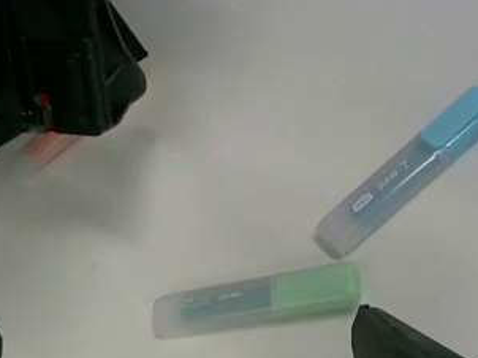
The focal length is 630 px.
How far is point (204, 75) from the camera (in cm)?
43.1
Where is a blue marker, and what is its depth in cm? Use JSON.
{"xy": [469, 119], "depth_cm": 32.1}
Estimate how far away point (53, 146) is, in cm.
46.3
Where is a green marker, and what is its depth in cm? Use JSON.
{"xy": [328, 287], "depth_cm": 31.7}
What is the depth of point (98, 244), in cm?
40.8
